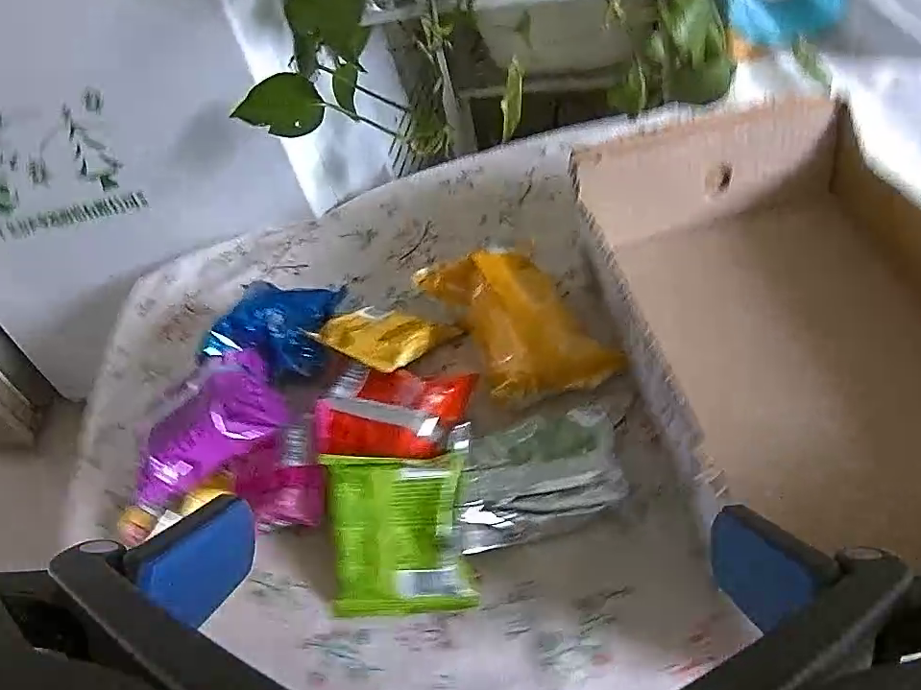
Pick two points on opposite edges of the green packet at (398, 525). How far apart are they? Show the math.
Actual span ≈ 7.5 cm
Opposite edges: (393, 459), (406, 614)
Span in pixels = √((406 − 393)² + (614 − 459)²) = 156 px
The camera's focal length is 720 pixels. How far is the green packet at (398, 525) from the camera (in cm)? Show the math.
Distance from the camera = focal length × actual span / span in pixels = 720 × 7.5 / 156 = 34.6 cm
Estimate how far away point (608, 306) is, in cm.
39.9
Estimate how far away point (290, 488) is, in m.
0.344
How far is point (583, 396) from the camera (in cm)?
38.9
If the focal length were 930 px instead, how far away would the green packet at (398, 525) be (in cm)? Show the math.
Distance from the camera = focal length × actual span / span in pixels = 930 × 7.5 / 156 = 44.7 cm
